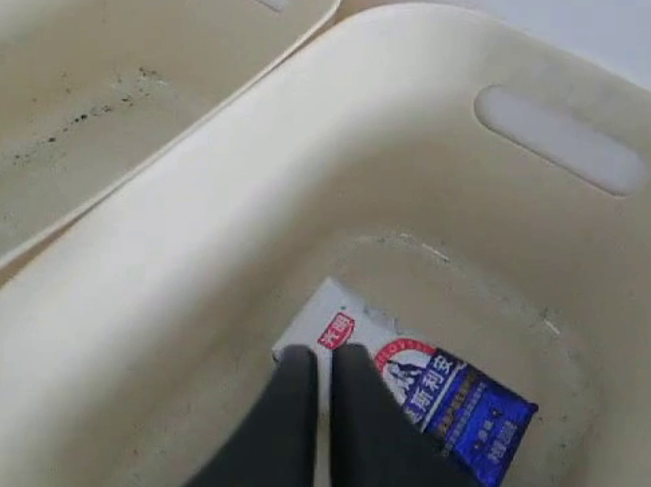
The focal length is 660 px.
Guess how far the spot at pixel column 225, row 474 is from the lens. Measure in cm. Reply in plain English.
7.7 centimetres, roughly.
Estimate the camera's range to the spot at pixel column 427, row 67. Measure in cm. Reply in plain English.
About 28.3 centimetres from the camera.
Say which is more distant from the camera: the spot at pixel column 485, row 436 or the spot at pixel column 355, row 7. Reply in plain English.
The spot at pixel column 355, row 7 is further away.
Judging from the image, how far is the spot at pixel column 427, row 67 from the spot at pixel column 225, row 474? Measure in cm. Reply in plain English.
~23.7 centimetres
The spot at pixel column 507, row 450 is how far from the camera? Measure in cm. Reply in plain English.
Approximately 25.3 centimetres.
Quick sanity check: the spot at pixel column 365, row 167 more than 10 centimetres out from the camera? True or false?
true
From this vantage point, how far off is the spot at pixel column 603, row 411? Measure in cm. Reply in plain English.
The camera is 29.6 centimetres from the spot at pixel column 603, row 411.
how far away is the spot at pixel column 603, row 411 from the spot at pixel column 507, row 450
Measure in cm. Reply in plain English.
Somewhere around 6.9 centimetres.
